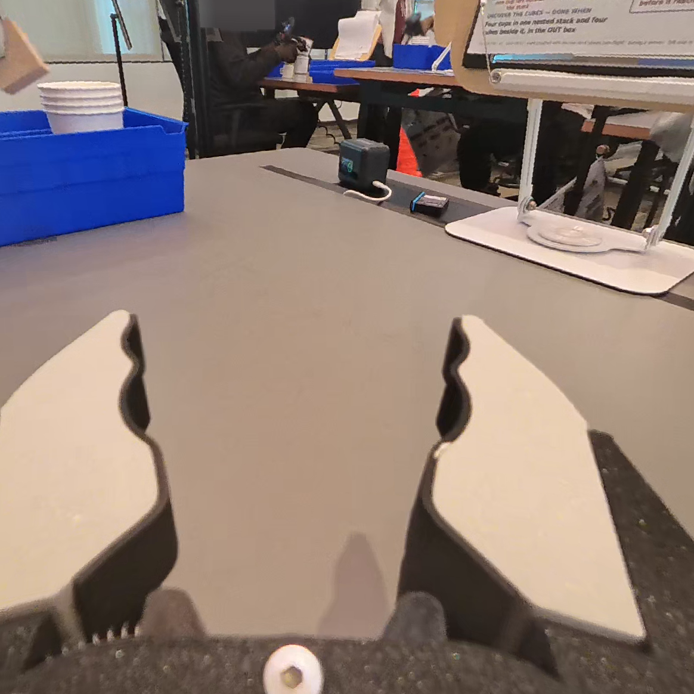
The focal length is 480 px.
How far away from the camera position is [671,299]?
17.60 inches

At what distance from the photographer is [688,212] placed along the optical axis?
1172 mm

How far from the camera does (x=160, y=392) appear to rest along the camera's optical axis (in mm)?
281

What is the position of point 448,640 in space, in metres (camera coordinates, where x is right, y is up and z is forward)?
(0.014, -0.044, 0.074)

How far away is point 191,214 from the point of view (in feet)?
1.88

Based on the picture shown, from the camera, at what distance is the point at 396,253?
1.646ft

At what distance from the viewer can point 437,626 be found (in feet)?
0.19

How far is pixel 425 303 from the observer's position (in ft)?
1.34

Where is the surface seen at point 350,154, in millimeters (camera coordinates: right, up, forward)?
(-2, 282, 701)

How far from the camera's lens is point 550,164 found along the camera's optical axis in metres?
2.16

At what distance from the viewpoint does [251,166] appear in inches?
32.17
